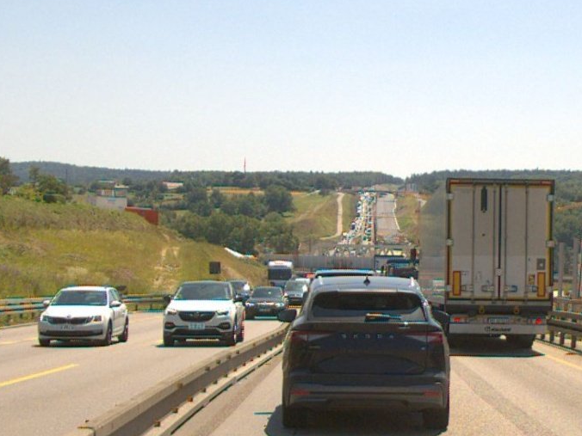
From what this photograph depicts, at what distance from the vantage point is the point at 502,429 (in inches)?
586

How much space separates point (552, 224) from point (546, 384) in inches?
449

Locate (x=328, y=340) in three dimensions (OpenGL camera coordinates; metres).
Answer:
(0.38, -1.17, -13.95)

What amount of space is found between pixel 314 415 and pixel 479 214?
19346 millimetres

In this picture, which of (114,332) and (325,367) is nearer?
(325,367)

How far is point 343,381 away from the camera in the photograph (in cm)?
1391

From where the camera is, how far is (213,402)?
59.4ft

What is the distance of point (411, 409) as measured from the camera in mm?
14083

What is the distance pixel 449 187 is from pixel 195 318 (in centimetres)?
771

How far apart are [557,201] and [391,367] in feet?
64.1

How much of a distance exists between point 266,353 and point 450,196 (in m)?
7.41

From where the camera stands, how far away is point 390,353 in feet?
45.8

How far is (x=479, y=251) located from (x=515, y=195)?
153 centimetres

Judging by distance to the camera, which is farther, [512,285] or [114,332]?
[114,332]

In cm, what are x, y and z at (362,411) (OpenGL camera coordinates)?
(73, -190, -1422)

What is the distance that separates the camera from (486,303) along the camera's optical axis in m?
32.7

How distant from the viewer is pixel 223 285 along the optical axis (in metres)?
37.8

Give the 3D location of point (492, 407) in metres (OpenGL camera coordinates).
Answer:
(2.59, -2.32, -17.72)

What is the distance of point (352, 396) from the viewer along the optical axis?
13.8 m

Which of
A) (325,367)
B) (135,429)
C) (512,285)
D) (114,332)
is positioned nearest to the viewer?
(135,429)

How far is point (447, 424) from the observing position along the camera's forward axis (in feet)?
47.9

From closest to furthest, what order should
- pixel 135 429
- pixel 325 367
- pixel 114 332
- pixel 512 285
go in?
pixel 135 429
pixel 325 367
pixel 512 285
pixel 114 332

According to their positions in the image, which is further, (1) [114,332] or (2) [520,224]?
(1) [114,332]
